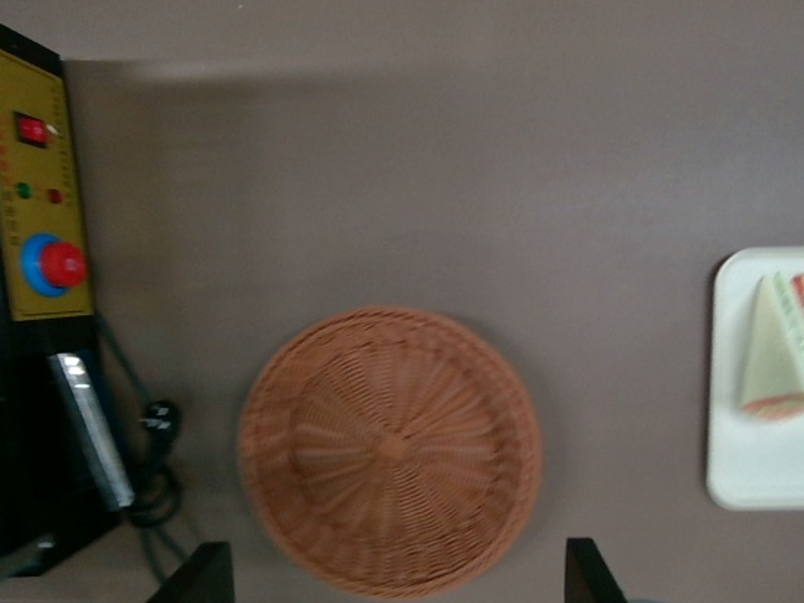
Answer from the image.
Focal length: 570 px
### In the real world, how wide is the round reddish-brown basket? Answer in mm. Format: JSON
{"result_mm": 292}

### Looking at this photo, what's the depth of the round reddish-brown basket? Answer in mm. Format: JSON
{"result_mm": 595}

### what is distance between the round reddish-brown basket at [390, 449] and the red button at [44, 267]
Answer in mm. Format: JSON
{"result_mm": 358}

